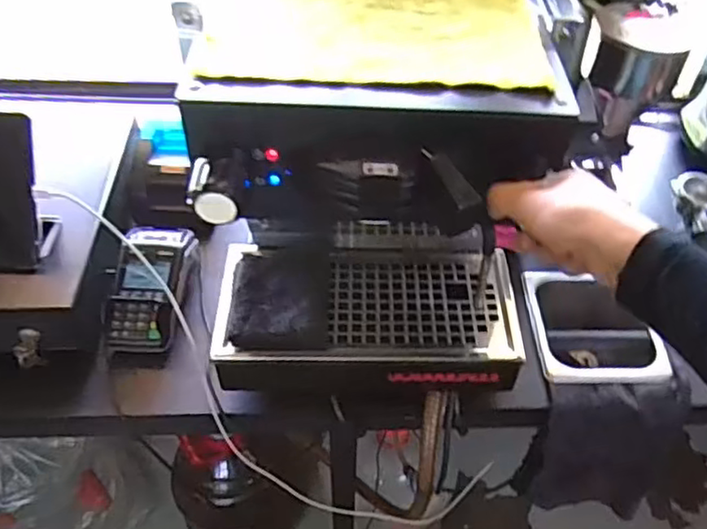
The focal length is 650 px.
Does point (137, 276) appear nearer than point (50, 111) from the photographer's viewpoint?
Yes

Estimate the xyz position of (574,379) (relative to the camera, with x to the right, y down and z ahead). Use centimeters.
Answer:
(26.9, 13.9, 76.4)

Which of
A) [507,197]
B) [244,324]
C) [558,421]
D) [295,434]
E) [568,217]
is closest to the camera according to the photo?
[568,217]

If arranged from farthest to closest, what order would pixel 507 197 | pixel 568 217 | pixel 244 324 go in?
pixel 244 324, pixel 507 197, pixel 568 217

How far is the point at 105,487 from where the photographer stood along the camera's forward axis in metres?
1.473

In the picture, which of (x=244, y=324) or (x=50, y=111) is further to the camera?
(x=50, y=111)

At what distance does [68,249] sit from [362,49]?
1.490 ft

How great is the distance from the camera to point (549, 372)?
76.6 cm

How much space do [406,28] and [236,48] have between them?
14.8cm

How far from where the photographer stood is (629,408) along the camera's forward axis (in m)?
0.713

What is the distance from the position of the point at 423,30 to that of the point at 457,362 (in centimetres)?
33.6

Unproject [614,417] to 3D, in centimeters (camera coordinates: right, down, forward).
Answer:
(30.3, 17.7, 72.4)

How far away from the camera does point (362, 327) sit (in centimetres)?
69.4

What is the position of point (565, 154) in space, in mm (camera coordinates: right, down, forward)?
(319, -165, 957)

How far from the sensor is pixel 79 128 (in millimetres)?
1293

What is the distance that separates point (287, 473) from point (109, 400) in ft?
1.816

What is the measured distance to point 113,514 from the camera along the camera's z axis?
60.67 inches

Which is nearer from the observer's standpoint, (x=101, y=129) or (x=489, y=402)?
(x=489, y=402)

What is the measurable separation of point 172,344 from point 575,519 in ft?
4.022

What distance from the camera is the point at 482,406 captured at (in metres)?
0.765

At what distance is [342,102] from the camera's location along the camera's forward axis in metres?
0.503

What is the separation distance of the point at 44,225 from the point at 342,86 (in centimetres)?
45.3

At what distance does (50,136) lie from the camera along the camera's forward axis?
48.70 inches
